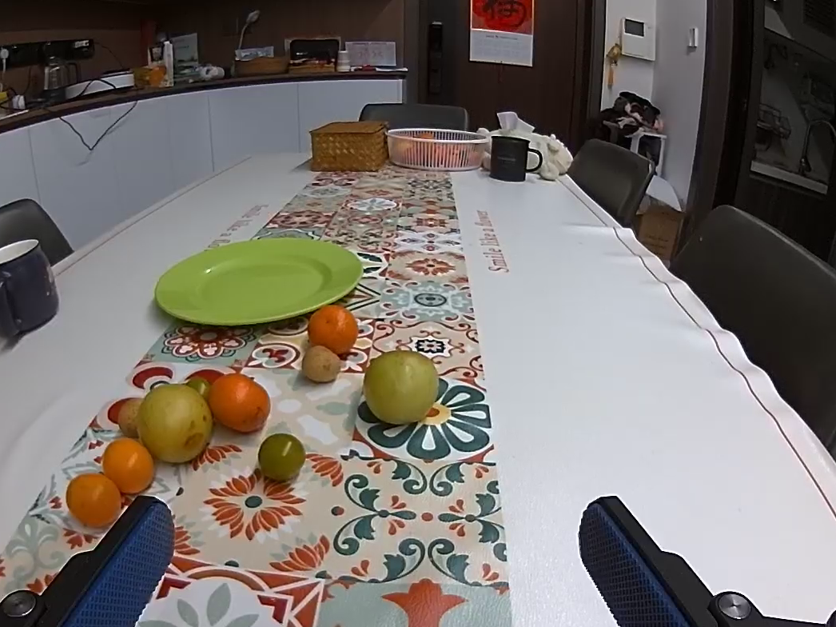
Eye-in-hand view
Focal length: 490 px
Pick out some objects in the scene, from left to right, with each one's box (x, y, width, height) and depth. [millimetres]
- orange fruit: [65, 473, 56, 55], 235 mm
- orange fruit: [101, 437, 54, 57], 259 mm
- green plate: [154, 238, 208, 87], 525 mm
- orange fruit: [206, 373, 64, 60], 299 mm
- green lime: [258, 433, 47, 48], 275 mm
- orange fruit: [307, 305, 51, 51], 384 mm
- woven brown basket: [311, 122, 77, 49], 1053 mm
- black chair: [359, 102, 109, 28], 1492 mm
- white plastic basket: [387, 128, 104, 42], 1083 mm
- black mug: [489, 135, 54, 47], 1003 mm
- black chair: [567, 139, 87, 88], 875 mm

